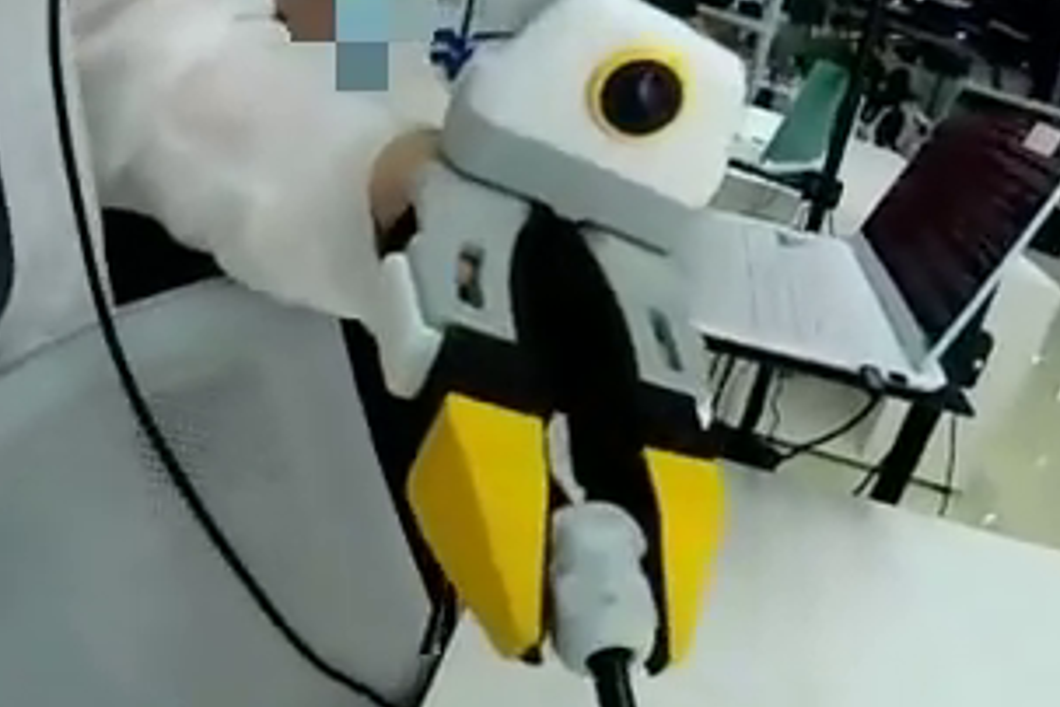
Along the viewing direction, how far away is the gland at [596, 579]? roughly 12.9 cm
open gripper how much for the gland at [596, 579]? roughly 1.8 cm
